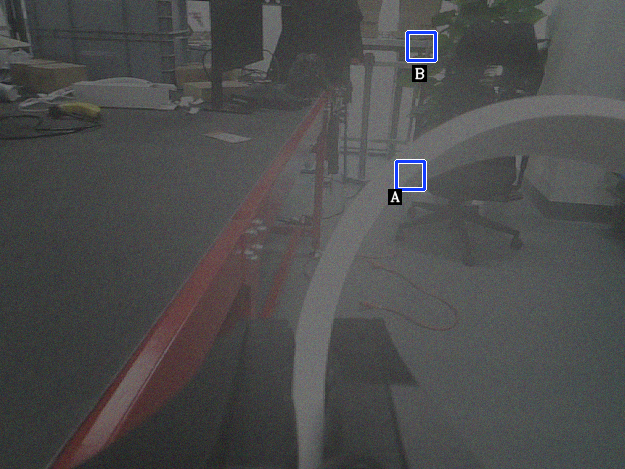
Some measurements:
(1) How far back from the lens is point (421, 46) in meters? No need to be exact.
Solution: Roughly 3.1 meters.
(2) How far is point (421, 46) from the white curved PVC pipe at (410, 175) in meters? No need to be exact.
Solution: Roughly 3.3 meters.
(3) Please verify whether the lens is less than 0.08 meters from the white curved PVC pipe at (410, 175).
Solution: No.
